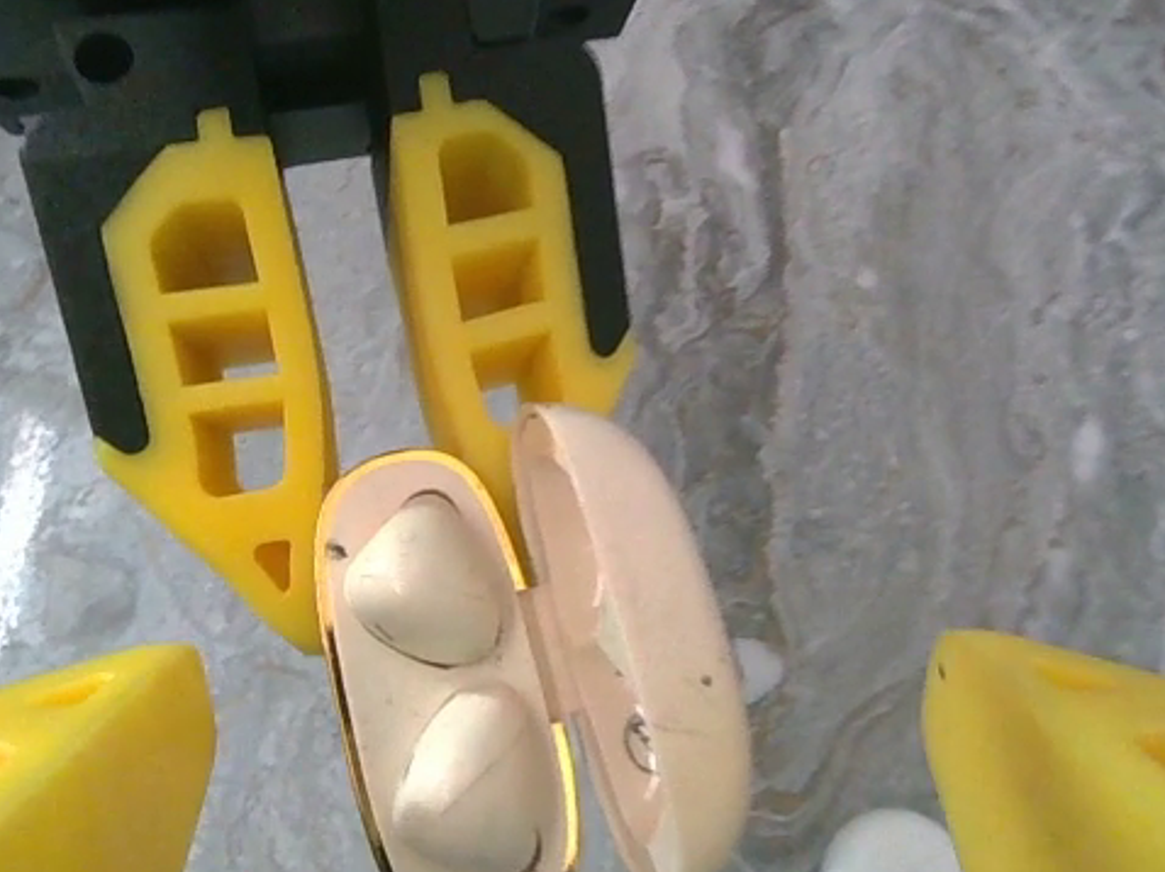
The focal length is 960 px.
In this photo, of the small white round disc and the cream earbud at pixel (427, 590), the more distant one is the small white round disc.
